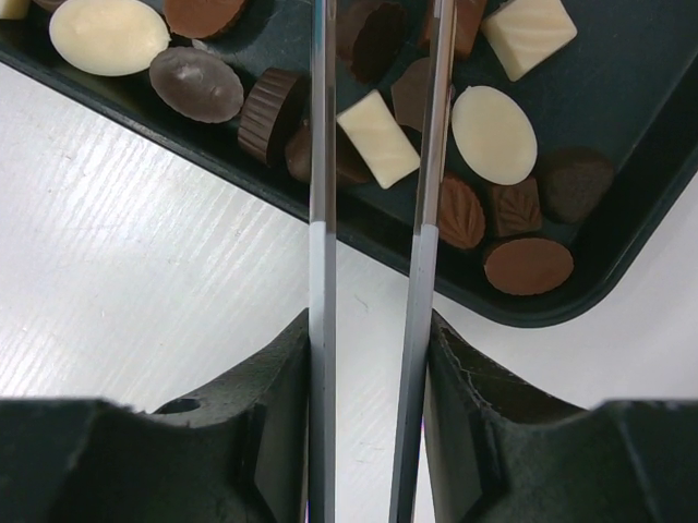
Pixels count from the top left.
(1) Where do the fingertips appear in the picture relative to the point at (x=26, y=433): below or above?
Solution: In the picture, the fingertips are above the point at (x=26, y=433).
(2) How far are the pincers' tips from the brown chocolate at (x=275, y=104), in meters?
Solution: roughly 0.084 m
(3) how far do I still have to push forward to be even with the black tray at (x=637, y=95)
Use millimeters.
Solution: 91 mm from the fingertips.
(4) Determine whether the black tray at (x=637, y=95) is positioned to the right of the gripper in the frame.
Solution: Yes
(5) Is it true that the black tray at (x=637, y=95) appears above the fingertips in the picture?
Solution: Yes.
